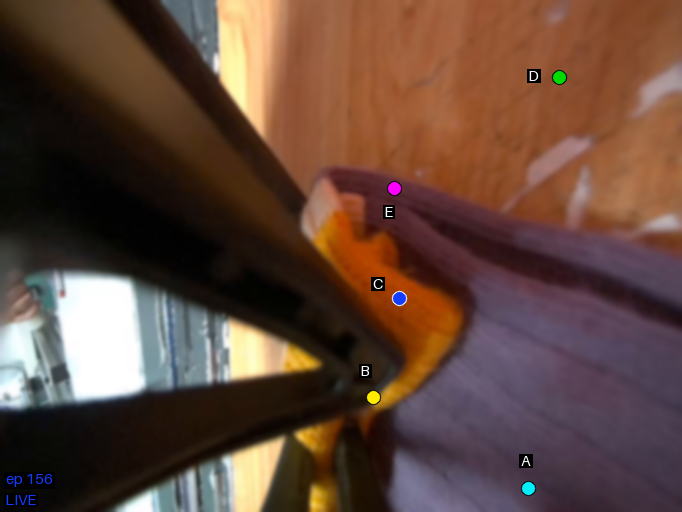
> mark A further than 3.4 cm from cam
Yes
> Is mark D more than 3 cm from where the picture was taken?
Yes
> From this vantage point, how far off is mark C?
Roughly 6.7 cm
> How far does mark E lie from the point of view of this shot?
Roughly 7.5 cm
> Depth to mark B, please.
Roughly 7.0 cm
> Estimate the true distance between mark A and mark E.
Roughly 6.7 cm
